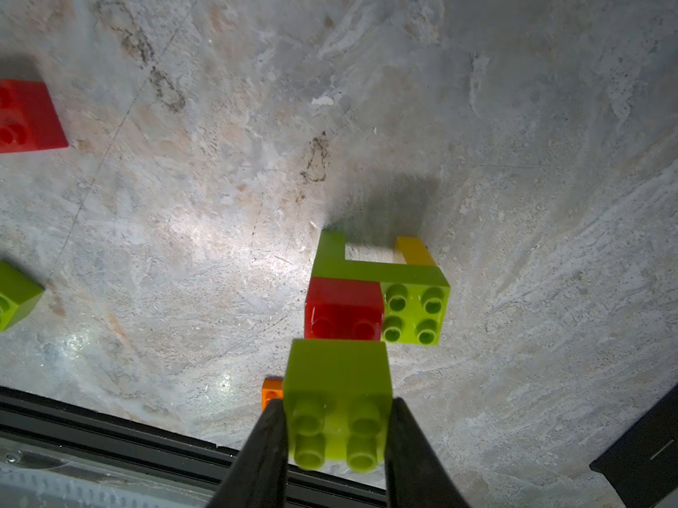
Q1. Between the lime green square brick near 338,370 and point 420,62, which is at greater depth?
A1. point 420,62

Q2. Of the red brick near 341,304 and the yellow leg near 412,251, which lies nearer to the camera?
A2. red brick

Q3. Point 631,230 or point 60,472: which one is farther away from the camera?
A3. point 60,472

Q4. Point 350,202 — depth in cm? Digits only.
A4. 17.4

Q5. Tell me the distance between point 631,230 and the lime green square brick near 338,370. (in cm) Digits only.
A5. 21.4

